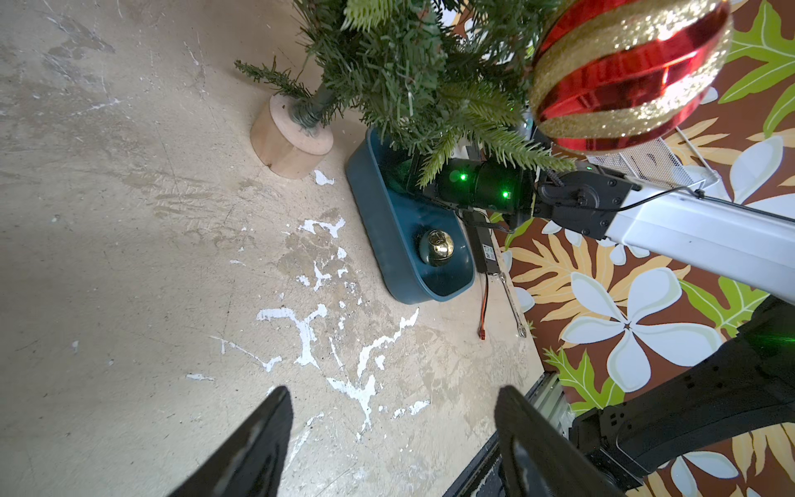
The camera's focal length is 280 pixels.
The horizontal direction the blue tray located at (x=410, y=283) must move in the image to reach the striped ball is right.
versus the striped ball, the blue tray located at (x=410, y=283) in camera depth: farther
The blue tray located at (x=410, y=283) is the target; the vertical direction the striped ball needs to travel in the image is down.
